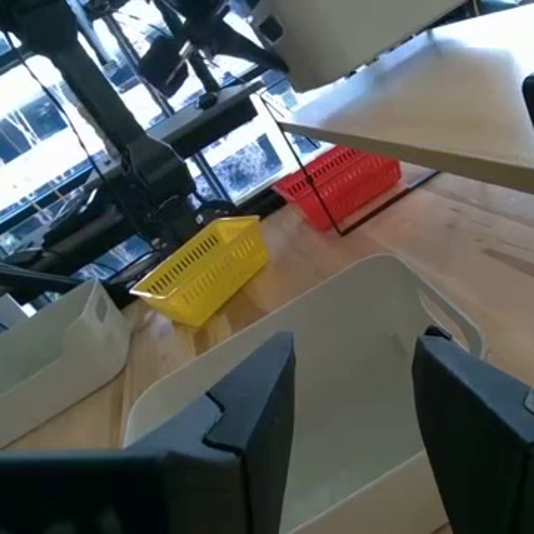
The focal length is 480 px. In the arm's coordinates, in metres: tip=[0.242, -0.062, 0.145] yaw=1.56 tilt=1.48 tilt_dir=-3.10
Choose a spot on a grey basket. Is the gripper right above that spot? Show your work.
Grey basket: at (346, 370)
Going straight down, the gripper lands: below the image
Offset right in the image ≈ -0.056 m
Offset up in the image ≈ 0.187 m
Image right, in the arm's axes = (cos(yaw), sin(yaw)) = (cos(1.56), sin(1.56)) = (0.011, 1.000)
Image up, in the arm's axes = (-sin(yaw), cos(yaw)) = (-1.000, 0.011)
Move = offset right * image right + offset up * image up = -0.056 * (0.011, 1.000) + 0.187 * (-1.000, 0.011) = (-0.188, -0.054) m
New position = tip + move = (0.242, -0.062) + (-0.188, -0.054) = (0.054, -0.116) m
Length of the move = sqrt((-0.188)^2 + (-0.054)^2) = 0.196 m
Lined up (within 0.02 m)? 0.196 >= 0.02, so no
